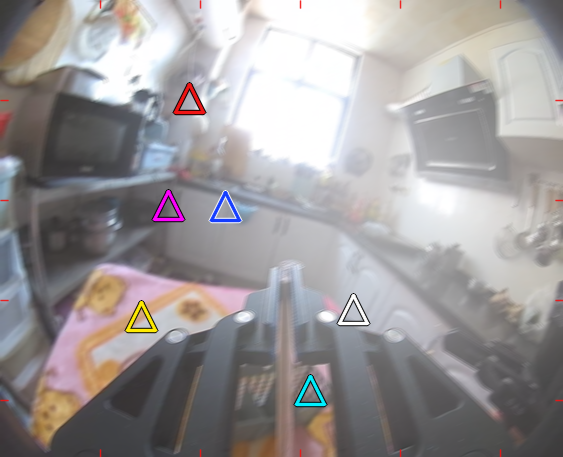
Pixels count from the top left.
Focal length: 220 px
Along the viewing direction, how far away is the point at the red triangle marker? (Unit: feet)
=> 4.9
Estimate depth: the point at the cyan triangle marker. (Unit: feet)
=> 0.9
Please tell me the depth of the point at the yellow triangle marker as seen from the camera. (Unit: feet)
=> 1.3
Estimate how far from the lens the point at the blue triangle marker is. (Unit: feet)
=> 4.9
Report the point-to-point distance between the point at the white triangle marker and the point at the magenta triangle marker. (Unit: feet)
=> 4.6
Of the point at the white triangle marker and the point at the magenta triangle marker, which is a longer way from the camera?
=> point at the magenta triangle marker
